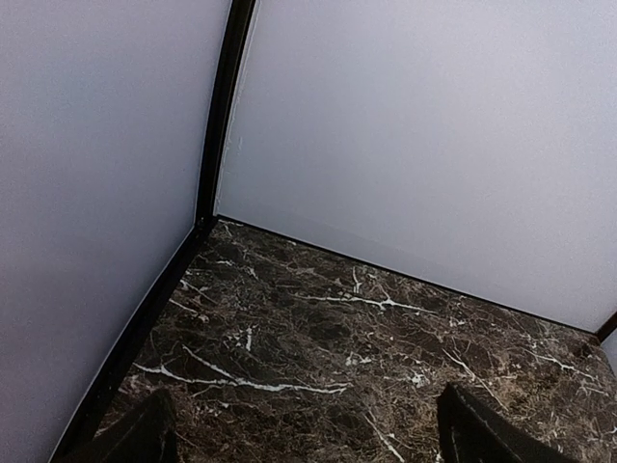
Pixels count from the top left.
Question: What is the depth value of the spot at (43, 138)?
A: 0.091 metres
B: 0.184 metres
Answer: B

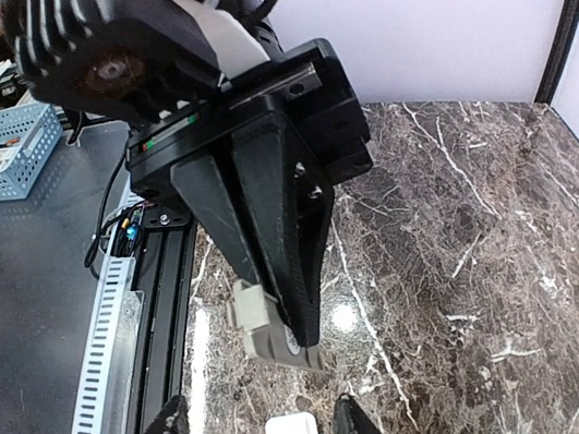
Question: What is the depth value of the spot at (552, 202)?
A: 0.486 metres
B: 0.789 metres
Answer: A

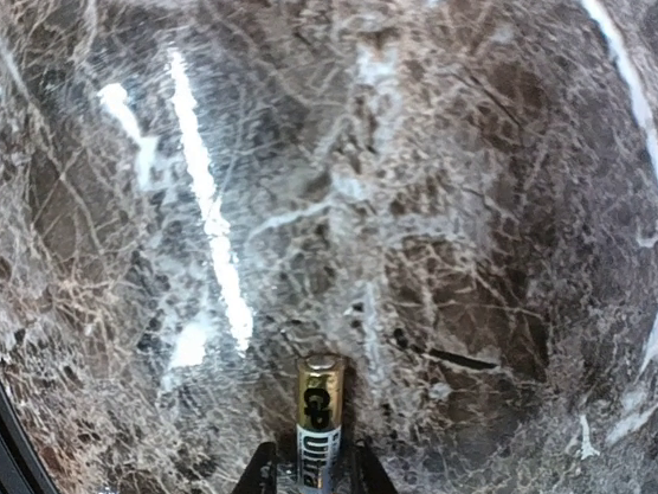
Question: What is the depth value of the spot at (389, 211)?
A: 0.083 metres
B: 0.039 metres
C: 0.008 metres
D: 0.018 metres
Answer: A

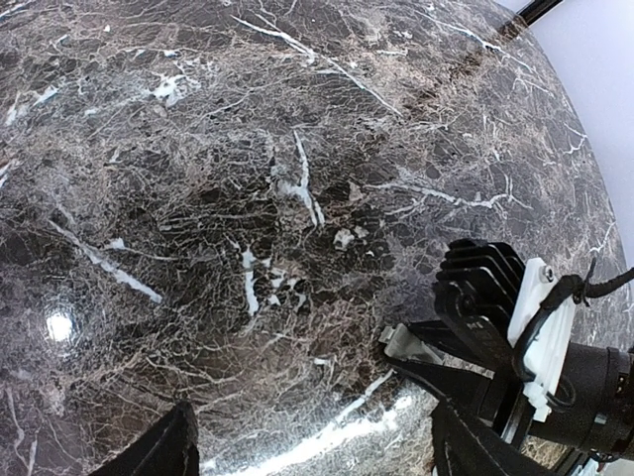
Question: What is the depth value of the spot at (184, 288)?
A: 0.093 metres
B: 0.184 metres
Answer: B

